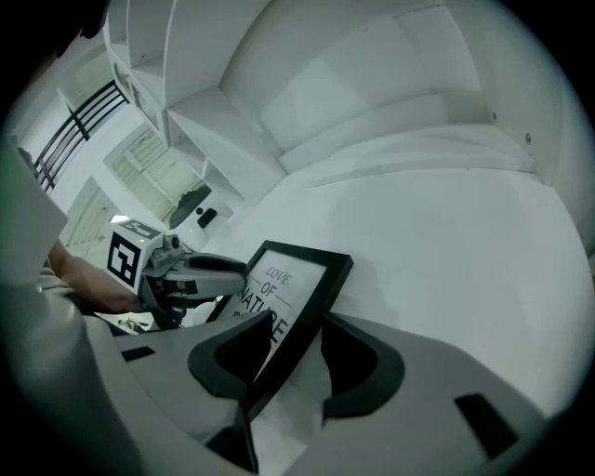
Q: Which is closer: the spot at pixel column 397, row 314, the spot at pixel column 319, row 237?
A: the spot at pixel column 397, row 314
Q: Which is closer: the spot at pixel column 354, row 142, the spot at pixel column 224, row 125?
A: the spot at pixel column 354, row 142
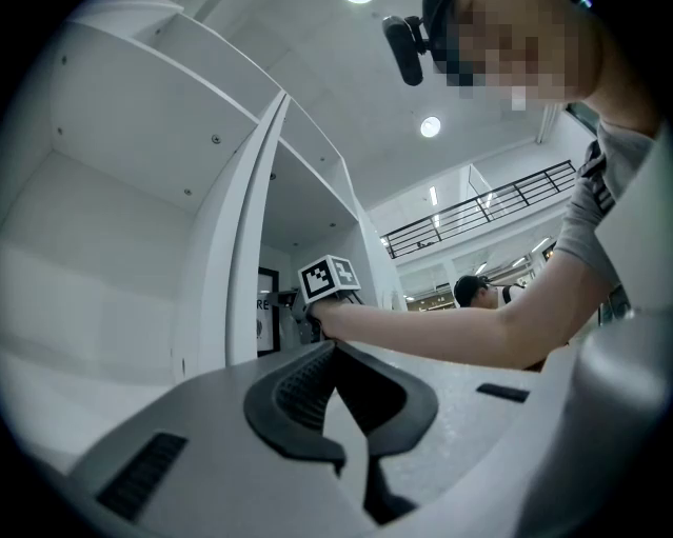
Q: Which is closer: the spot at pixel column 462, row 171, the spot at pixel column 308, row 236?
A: the spot at pixel column 308, row 236
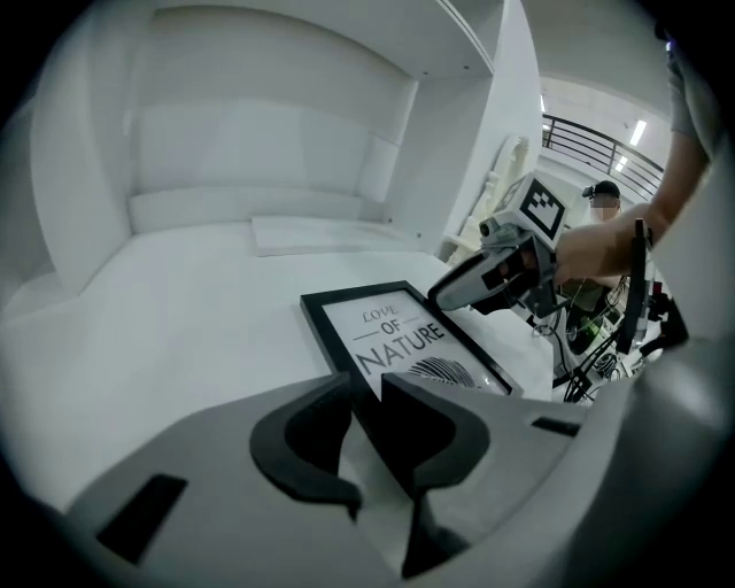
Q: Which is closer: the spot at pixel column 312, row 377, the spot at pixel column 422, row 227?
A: the spot at pixel column 312, row 377
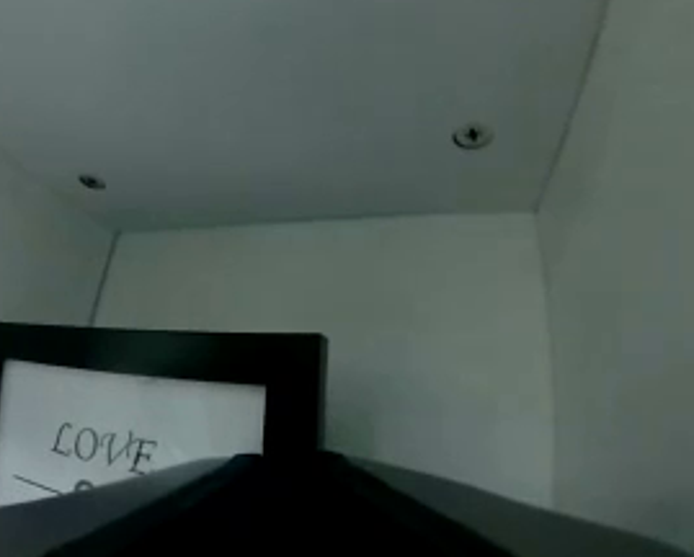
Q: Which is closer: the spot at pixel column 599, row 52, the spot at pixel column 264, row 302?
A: the spot at pixel column 599, row 52
